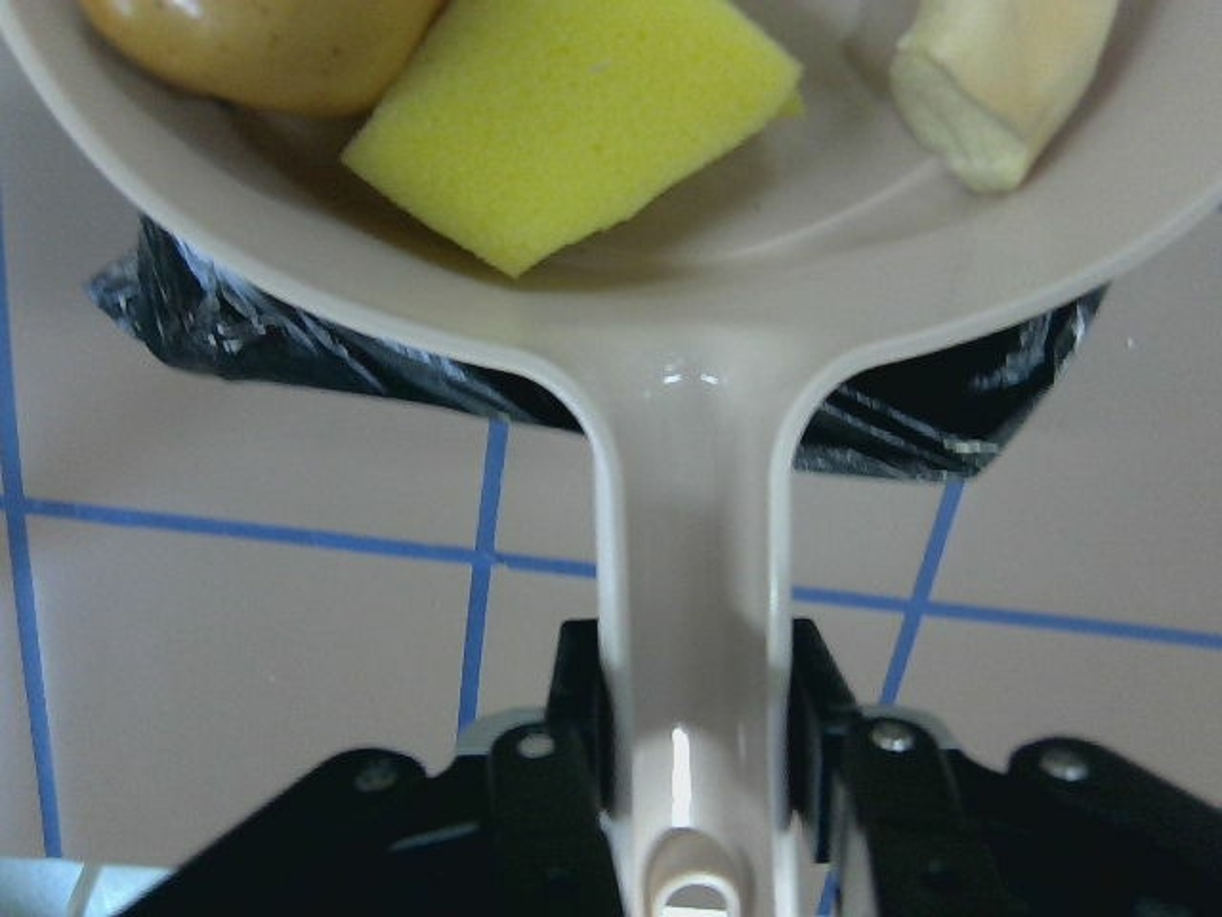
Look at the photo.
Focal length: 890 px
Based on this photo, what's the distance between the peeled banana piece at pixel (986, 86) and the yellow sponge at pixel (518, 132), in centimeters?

About 8.8 cm

